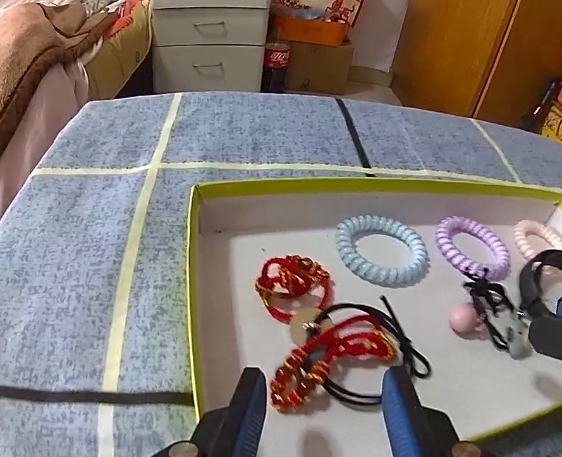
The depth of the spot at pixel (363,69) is 172.9 cm.
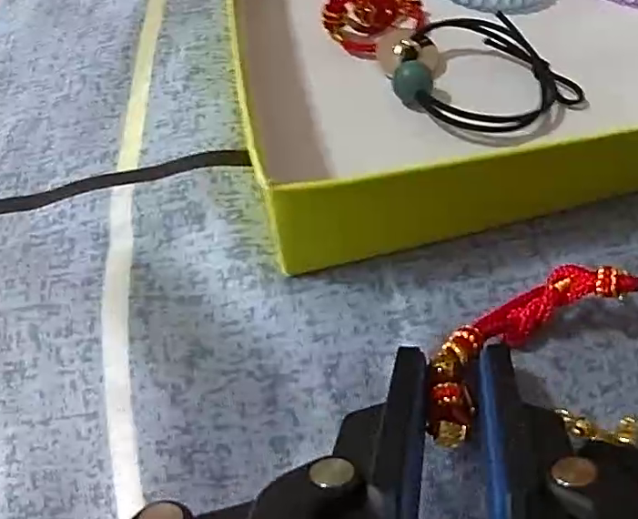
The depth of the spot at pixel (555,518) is 6.9 cm.
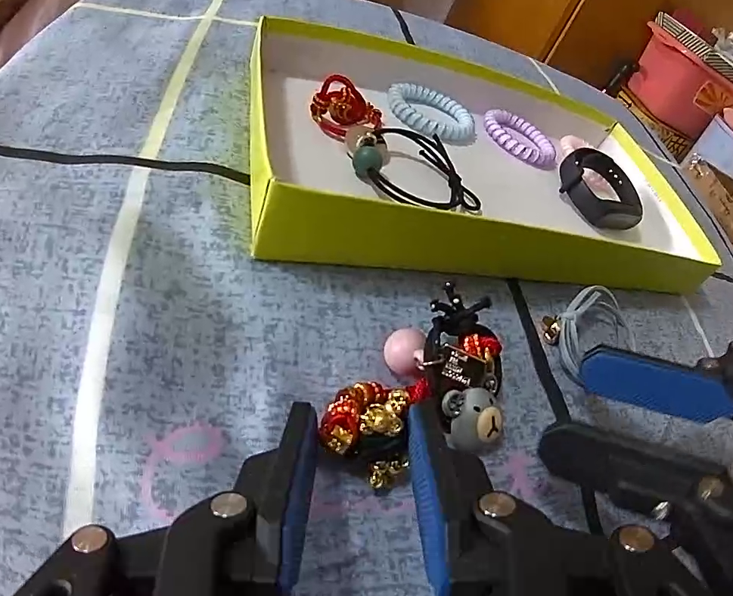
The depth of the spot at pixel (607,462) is 10.3 cm.
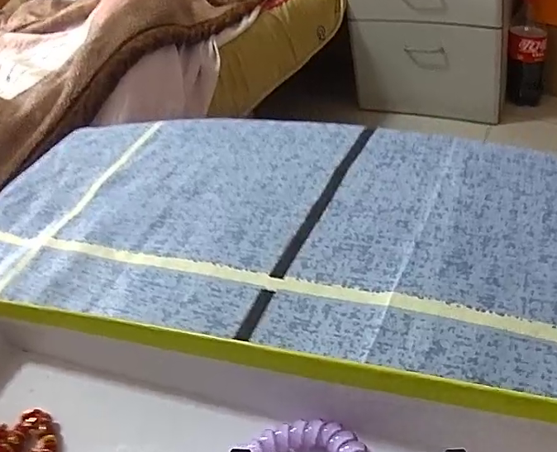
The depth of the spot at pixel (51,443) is 16.7 cm.
